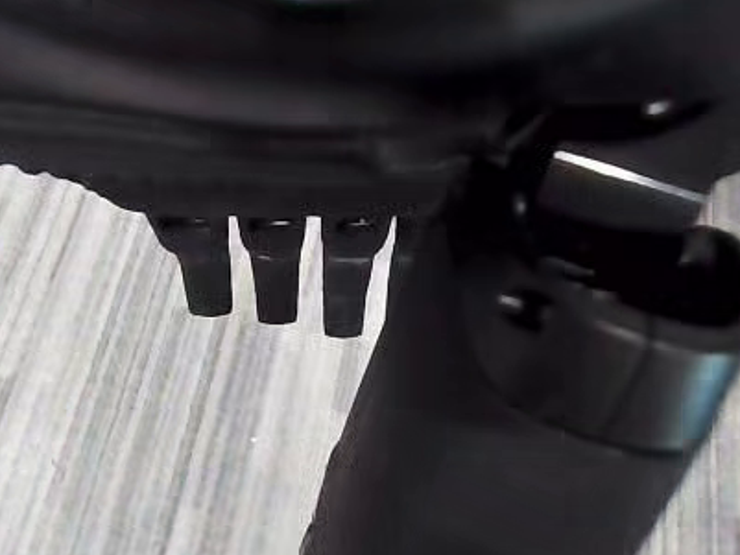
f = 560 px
the spot at (x=574, y=448) camera depth:
6 cm
sensor-to-spot at (x=288, y=482) distance:
60 cm
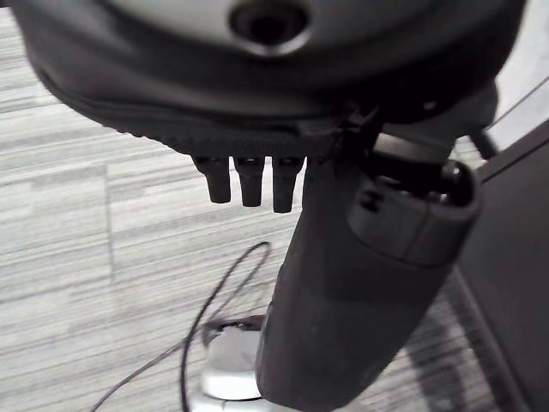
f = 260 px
the spot at (x=202, y=215) camera depth:
67 cm
sensor-to-spot at (x=363, y=250) distance:
8 cm
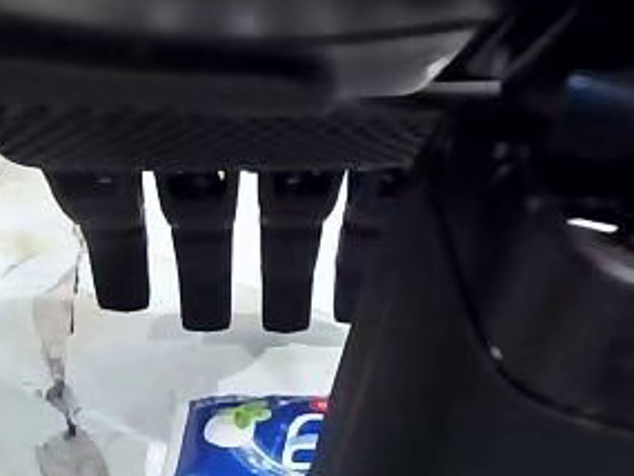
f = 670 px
the spot at (x=566, y=119) camera depth:
6 cm
sensor-to-spot at (x=459, y=236) distance:
6 cm
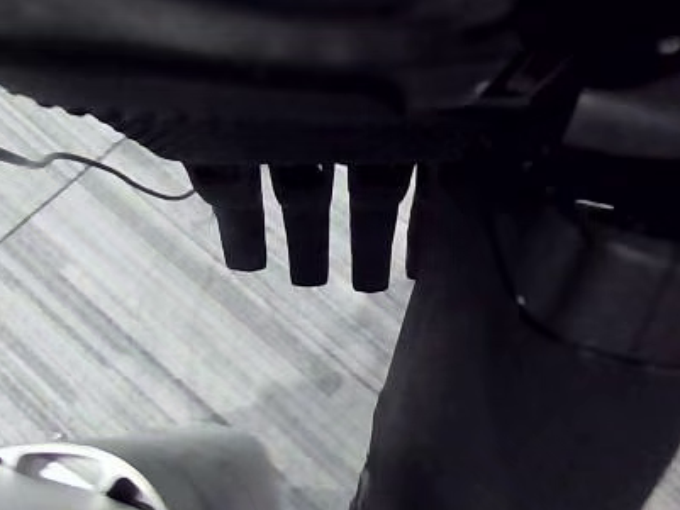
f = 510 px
the spot at (x=604, y=431) camera depth:
6 cm
sensor-to-spot at (x=112, y=102) distance:
6 cm
